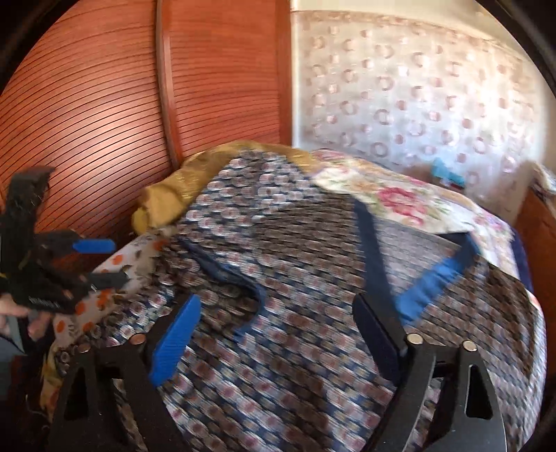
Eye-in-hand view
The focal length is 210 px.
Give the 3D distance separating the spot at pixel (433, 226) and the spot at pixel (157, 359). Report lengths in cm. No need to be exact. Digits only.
99
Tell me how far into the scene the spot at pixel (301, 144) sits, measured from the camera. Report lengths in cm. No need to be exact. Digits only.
221
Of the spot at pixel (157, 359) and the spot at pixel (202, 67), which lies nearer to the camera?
spot at pixel (157, 359)
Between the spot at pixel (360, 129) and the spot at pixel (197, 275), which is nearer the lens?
spot at pixel (197, 275)
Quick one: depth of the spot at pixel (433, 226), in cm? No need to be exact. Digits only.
75
